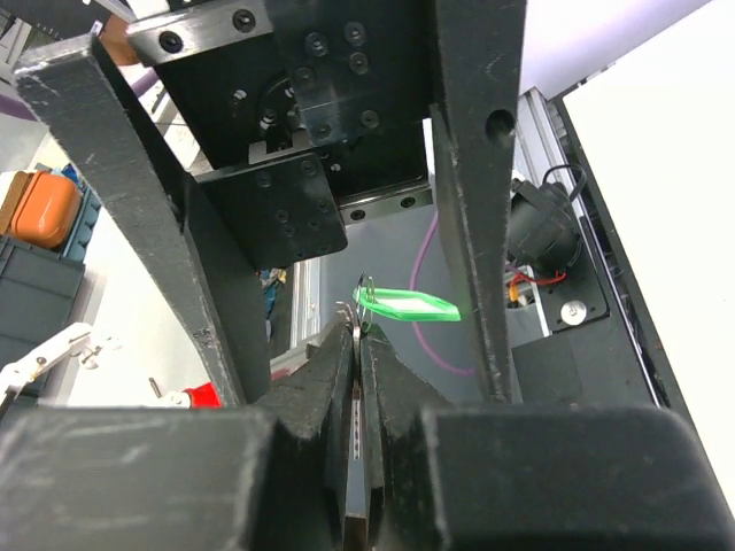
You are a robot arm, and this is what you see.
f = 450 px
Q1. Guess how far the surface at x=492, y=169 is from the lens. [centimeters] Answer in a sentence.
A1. Seen from the camera, the surface at x=492, y=169 lies at a depth of 11.8 cm.

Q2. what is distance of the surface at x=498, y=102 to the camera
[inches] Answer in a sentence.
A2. In this image, the depth of the surface at x=498, y=102 is roughly 4.4 in.

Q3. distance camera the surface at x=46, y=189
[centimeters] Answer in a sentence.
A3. The camera is separated from the surface at x=46, y=189 by 202.9 cm.

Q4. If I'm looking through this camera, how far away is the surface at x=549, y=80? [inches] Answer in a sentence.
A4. From the viewpoint of this photo, the surface at x=549, y=80 is 27.0 in away.

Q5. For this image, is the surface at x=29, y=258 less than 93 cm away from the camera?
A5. no

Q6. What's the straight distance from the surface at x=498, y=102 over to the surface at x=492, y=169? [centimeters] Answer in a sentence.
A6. From the surface at x=498, y=102 to the surface at x=492, y=169 it is 1.6 cm.

